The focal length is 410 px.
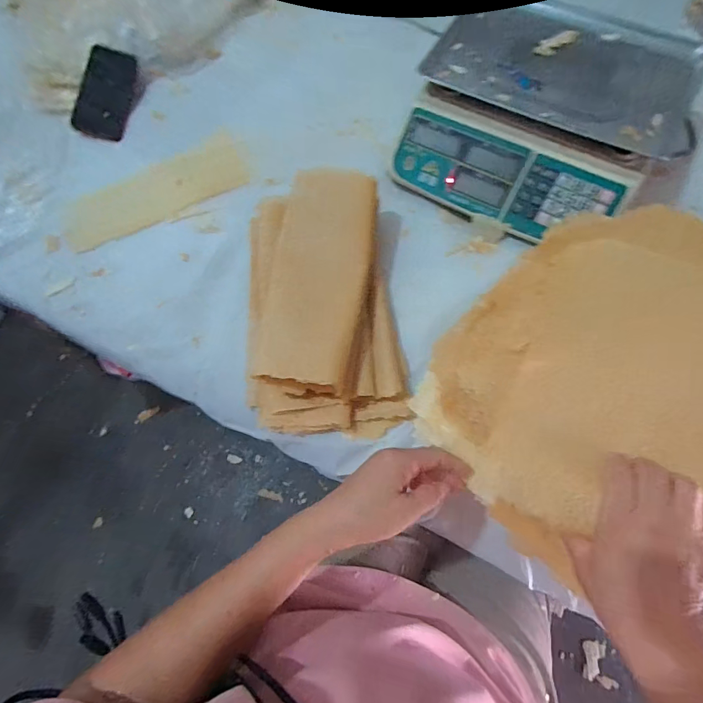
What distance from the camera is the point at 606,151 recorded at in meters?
0.522

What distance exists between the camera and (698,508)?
0.929 feet

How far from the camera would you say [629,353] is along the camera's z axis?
14.75 inches

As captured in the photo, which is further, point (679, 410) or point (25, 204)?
point (25, 204)

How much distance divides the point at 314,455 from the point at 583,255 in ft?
1.245

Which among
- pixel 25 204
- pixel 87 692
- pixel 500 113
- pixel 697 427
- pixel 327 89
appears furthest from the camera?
pixel 327 89

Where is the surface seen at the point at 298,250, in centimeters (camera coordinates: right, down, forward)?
(-6.7, -12.6, 51.2)

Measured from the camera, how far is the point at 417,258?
0.582m

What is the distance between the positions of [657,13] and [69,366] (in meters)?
1.502

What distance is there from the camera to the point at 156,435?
3.598 feet

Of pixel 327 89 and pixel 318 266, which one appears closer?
pixel 318 266

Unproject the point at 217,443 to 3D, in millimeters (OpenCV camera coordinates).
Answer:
(-349, 238, 1067)

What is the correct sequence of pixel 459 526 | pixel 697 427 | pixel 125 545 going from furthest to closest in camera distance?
pixel 125 545
pixel 459 526
pixel 697 427

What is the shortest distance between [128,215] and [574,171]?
622mm

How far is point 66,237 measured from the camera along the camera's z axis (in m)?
0.600

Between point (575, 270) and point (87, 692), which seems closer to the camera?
point (87, 692)

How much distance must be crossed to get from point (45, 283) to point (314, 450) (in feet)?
1.472

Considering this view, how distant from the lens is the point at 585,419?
0.353m

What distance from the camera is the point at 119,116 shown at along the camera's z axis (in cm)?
68.8

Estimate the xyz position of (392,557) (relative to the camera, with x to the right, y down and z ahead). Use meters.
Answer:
(0.050, 0.252, 0.504)

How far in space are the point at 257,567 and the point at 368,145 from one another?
0.617 m

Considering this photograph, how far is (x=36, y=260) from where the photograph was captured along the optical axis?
0.586m

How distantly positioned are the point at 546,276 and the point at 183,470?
3.216 feet
